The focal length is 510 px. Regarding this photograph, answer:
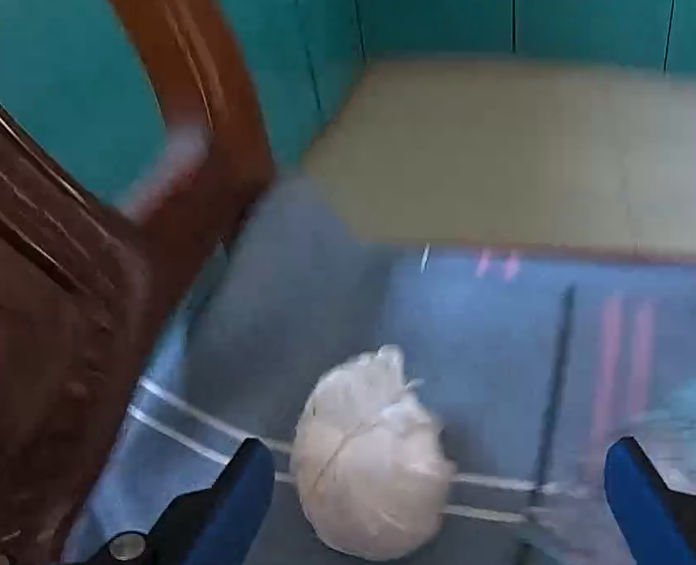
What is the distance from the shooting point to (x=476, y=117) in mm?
1157

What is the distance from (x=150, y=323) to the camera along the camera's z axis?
183mm

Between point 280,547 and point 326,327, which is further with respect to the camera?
point 326,327

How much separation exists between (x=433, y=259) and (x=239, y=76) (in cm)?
13.6

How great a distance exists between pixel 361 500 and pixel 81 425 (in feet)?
0.32

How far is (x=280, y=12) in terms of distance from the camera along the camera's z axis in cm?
90.1

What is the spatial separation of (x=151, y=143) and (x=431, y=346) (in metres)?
0.55

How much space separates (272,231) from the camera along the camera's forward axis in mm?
235

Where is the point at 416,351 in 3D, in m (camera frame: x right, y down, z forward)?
(0.031, 0.031, 0.229)

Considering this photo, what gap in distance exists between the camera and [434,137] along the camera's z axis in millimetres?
1128

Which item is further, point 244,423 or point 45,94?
point 45,94

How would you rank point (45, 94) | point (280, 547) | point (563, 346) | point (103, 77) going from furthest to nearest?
point (103, 77), point (45, 94), point (563, 346), point (280, 547)

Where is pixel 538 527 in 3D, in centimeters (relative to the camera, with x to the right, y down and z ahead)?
(6.7, 9.0, 16.2)

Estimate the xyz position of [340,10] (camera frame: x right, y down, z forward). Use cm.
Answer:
(-4.5, -69.1, 116.9)

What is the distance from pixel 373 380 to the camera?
174 mm

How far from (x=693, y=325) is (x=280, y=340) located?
0.627ft

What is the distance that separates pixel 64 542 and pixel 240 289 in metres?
0.13

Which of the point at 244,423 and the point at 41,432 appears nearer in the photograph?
the point at 41,432

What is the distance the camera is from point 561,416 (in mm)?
188

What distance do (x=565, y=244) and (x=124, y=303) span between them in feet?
2.65

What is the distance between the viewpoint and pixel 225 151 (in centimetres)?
22.3

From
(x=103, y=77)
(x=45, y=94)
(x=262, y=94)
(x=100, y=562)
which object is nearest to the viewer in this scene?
(x=100, y=562)

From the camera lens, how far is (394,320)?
243 millimetres
